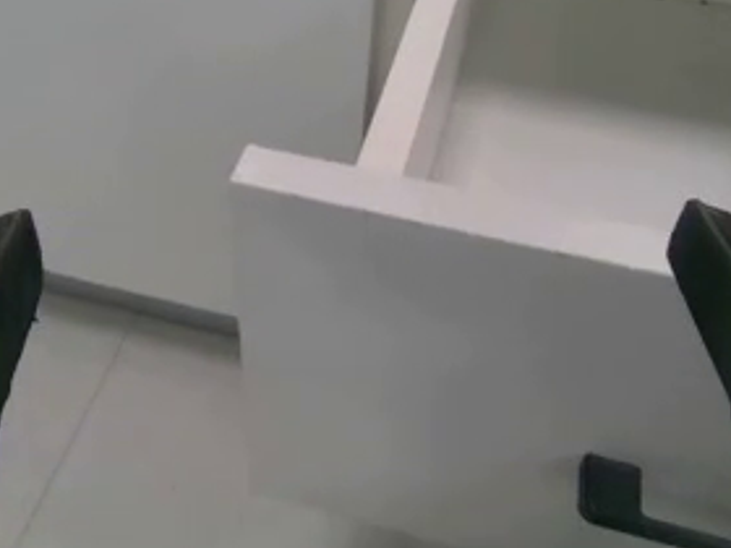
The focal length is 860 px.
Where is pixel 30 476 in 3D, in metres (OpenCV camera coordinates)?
(-0.292, 0.175, 0.709)

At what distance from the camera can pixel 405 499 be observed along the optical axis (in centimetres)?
36.6

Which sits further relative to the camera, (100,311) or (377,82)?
(100,311)

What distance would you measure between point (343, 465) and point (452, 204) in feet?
0.490

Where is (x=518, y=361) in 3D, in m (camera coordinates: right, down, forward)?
(0.048, 0.029, 0.282)

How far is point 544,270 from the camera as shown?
0.824 ft

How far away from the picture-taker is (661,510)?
0.325m

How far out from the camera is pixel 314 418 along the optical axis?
0.335 m

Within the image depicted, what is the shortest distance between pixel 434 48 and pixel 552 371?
0.513 feet

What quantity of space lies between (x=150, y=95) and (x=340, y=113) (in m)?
0.130

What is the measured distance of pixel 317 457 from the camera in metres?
0.356

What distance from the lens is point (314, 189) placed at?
25.3 centimetres

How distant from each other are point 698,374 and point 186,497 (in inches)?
21.13

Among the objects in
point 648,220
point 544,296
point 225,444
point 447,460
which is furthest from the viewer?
point 225,444

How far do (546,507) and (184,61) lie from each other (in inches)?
13.63

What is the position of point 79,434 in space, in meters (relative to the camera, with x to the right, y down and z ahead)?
(-0.258, 0.143, 0.738)

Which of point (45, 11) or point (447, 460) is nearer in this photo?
point (447, 460)

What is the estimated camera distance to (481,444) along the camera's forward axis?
0.321 metres

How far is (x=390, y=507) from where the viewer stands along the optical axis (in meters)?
0.375

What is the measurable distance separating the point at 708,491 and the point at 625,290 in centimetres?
10.4

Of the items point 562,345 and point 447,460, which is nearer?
point 562,345

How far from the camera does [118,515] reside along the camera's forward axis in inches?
27.39

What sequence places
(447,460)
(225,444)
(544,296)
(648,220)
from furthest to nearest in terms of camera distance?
(225,444), (648,220), (447,460), (544,296)
